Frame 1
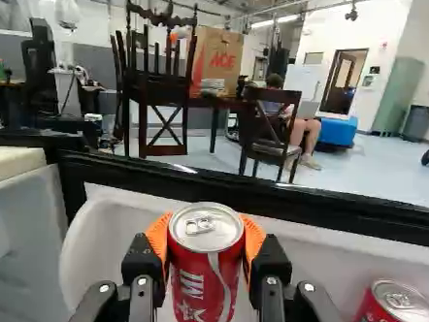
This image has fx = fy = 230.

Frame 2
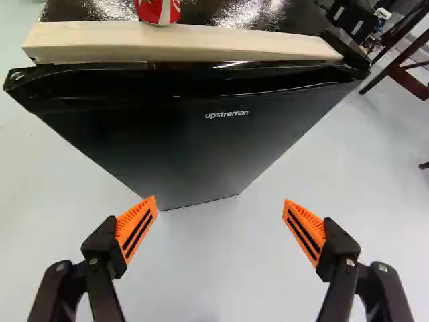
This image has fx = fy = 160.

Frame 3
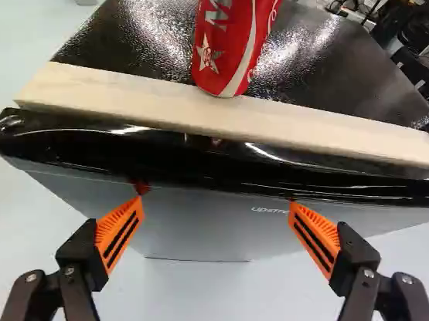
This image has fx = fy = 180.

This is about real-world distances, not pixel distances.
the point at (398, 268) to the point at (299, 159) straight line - 1.35 m.
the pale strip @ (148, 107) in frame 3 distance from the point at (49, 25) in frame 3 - 2.19 m.
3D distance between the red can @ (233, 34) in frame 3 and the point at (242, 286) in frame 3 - 0.92 m.
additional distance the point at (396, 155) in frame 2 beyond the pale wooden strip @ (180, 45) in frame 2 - 1.13 m.
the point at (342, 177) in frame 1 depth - 2.85 m.
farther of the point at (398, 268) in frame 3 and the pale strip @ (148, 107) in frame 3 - The point at (398, 268) in frame 3.
